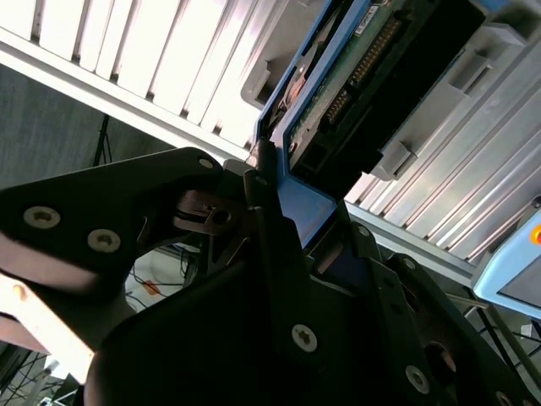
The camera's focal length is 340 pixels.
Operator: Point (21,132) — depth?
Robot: approximately 127 cm
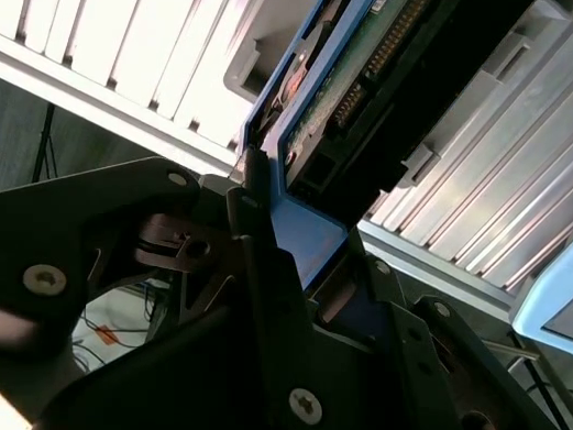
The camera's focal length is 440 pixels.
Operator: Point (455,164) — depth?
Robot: approximately 43 cm
